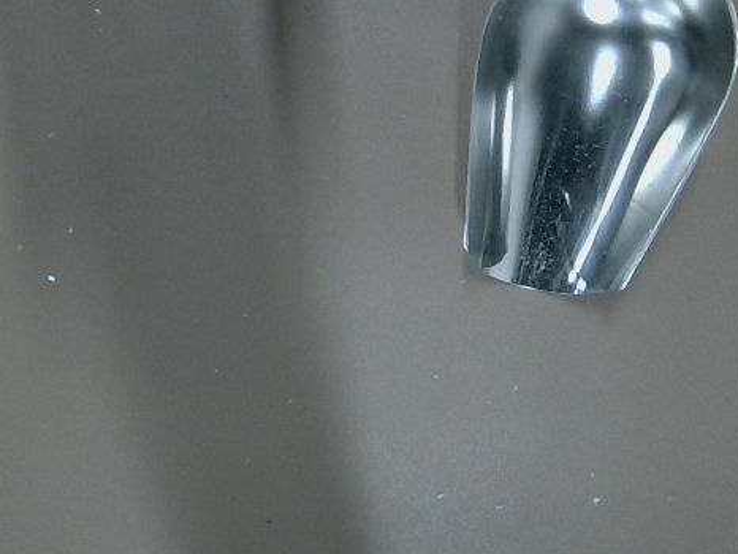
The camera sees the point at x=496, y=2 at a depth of 30.3 centimeters.
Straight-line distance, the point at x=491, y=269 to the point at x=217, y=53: 15.0 centimeters.
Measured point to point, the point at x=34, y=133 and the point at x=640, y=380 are 28.8 centimeters apart.
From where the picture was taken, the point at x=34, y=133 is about 32.1 centimeters away.
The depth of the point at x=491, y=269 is 31.3 centimeters.
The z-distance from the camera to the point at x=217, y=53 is 31.2 centimeters.
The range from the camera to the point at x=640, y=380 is 32.5 centimeters.
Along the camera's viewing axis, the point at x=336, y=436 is 33.5 centimeters out.
